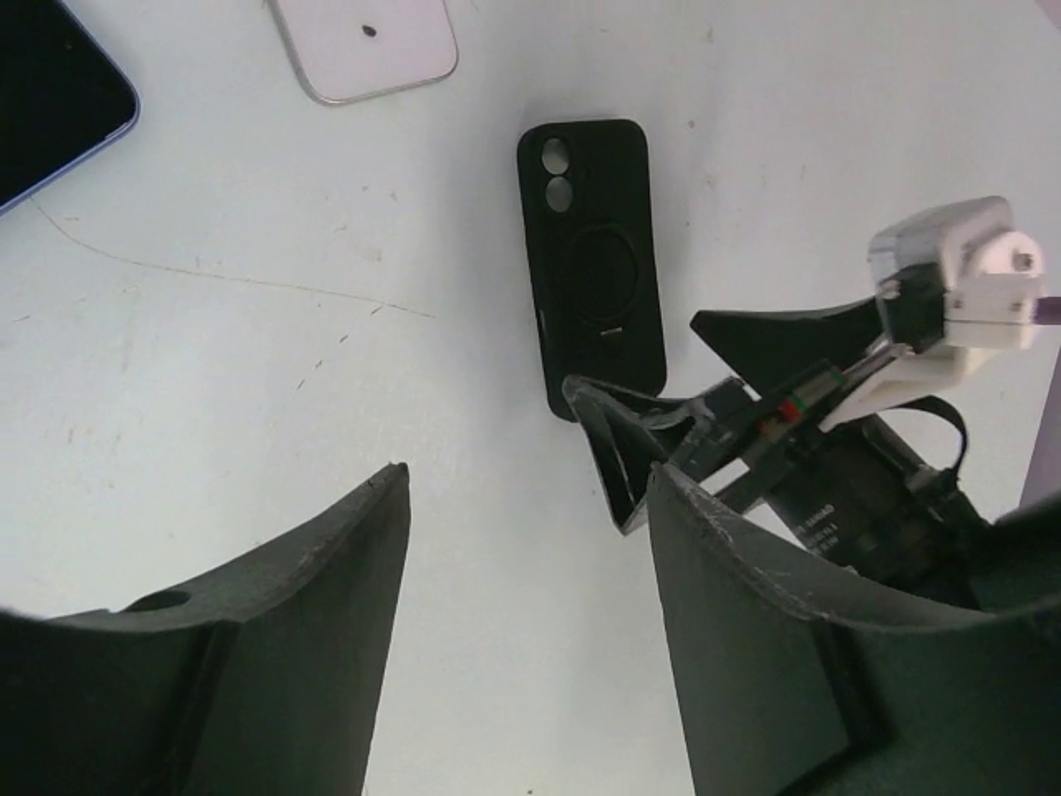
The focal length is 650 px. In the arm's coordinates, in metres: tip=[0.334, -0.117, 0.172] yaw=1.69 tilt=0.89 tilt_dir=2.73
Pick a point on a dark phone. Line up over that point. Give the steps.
Dark phone: at (584, 169)
Where the gripper would land: (335, 393)
Gap right in the image ~ 0.125 m
Gap up in the image ~ 0.105 m
Image right, in the arm's axes = (cos(yaw), sin(yaw)) = (cos(1.69), sin(1.69)) = (-0.119, 0.993)
Image up, in the arm's axes = (-sin(yaw), cos(yaw)) = (-0.993, -0.119)
Move = gap right * image right + gap up * image up = 0.125 * (-0.119, 0.993) + 0.105 * (-0.993, -0.119) = (-0.119, 0.112) m
New position = tip + move = (0.334, -0.117) + (-0.119, 0.112) = (0.215, -0.005) m
Length of the move = sqrt((-0.119)**2 + 0.112**2) = 0.163 m
Lined up already (within 0.02 m)? 0.163 >= 0.02, so no
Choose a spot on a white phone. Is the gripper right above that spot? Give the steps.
White phone: at (352, 48)
Where the gripper would land: (335, 393)
Gap right in the image ~ 0.011 m
Gap up in the image ~ 0.142 m
Image right, in the arm's axes = (cos(yaw), sin(yaw)) = (cos(1.69), sin(1.69)) = (-0.119, 0.993)
Image up, in the arm's axes = (-sin(yaw), cos(yaw)) = (-0.993, -0.119)
Move = gap right * image right + gap up * image up = 0.011 * (-0.119, 0.993) + 0.142 * (-0.993, -0.119) = (-0.142, -0.006) m
New position = tip + move = (0.334, -0.117) + (-0.142, -0.006) = (0.192, -0.123) m
Length of the move = sqrt((-0.142)**2 + (-0.006)**2) = 0.142 m
Lined up (within 0.02 m)? 0.142 >= 0.02, so no
